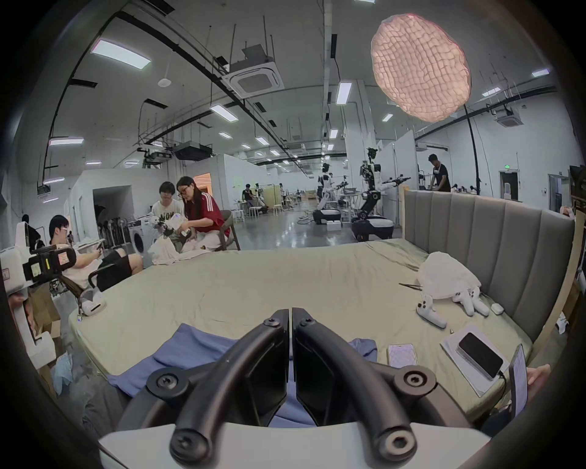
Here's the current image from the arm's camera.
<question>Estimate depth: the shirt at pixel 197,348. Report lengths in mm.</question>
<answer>383 millimeters</answer>
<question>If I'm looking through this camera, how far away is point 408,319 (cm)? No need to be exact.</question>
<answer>41 centimeters</answer>
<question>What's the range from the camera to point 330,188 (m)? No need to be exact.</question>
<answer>4.08 meters</answer>
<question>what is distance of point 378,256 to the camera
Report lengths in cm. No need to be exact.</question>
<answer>89 centimeters</answer>
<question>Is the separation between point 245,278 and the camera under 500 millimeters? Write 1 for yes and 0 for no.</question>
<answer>0</answer>
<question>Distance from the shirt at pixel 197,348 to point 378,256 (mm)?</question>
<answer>932 millimeters</answer>
